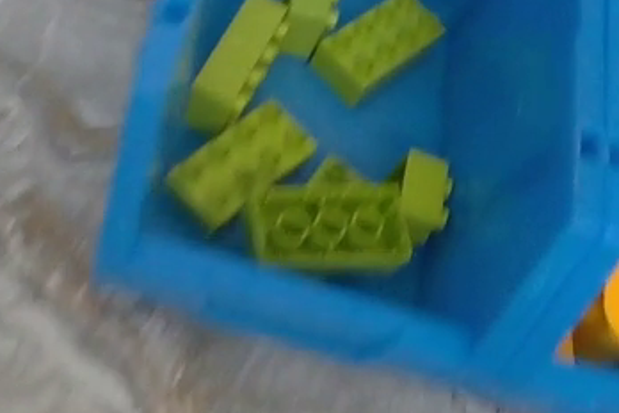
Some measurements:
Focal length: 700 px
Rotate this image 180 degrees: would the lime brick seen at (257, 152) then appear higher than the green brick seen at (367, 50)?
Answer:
yes
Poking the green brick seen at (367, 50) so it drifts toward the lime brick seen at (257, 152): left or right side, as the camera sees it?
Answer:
right
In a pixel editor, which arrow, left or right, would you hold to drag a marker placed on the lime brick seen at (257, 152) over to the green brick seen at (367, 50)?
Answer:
right
